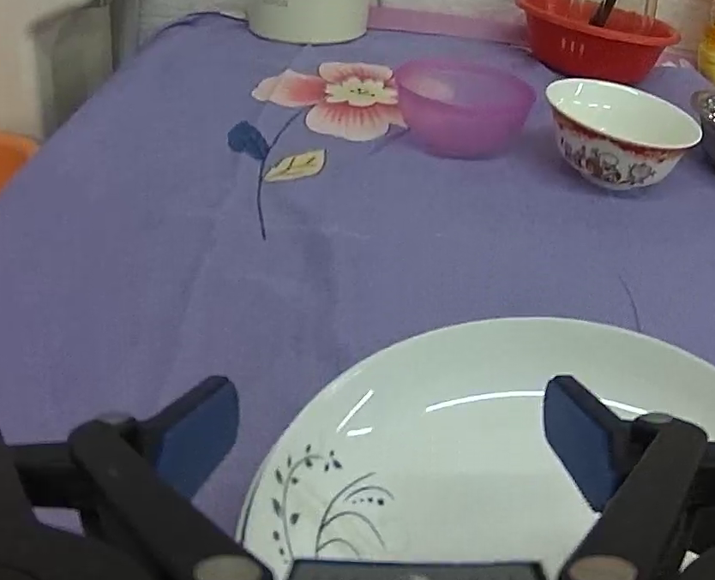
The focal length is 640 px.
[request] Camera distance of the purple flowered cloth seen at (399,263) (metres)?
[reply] 0.327
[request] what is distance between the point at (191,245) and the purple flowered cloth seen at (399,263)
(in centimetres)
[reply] 10.9
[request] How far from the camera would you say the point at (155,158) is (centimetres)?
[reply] 39.8
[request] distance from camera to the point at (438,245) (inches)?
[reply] 13.5
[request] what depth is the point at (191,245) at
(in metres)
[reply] 0.327
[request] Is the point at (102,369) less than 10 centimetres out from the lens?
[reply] No.
